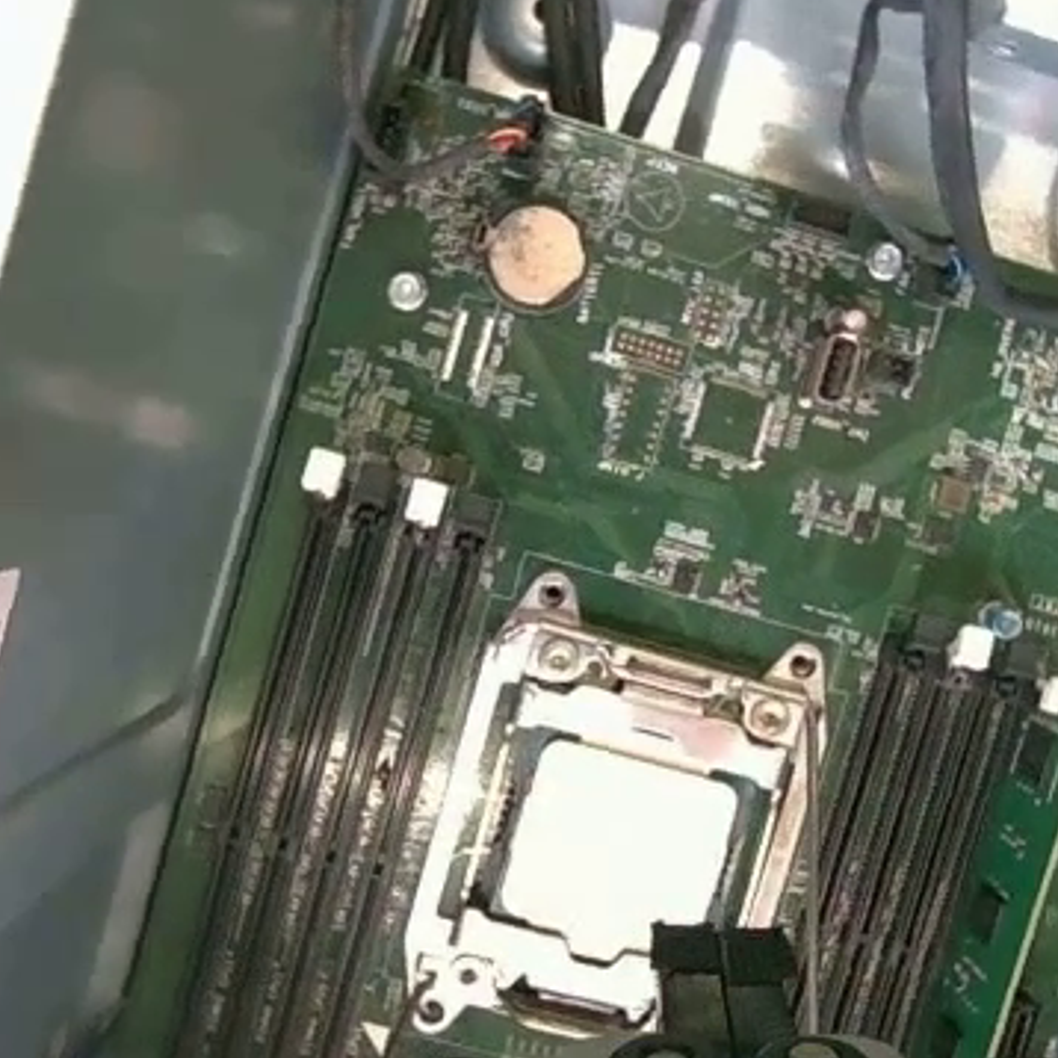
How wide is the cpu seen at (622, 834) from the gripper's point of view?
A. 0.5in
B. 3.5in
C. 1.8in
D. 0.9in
C.
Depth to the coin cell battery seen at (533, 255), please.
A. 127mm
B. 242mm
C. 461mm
B.
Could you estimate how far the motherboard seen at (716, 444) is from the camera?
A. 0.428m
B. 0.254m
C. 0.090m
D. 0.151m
B.
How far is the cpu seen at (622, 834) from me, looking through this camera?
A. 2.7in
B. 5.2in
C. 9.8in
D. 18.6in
C.
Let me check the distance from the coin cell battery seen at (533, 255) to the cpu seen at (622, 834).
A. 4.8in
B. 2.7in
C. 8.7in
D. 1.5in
A.
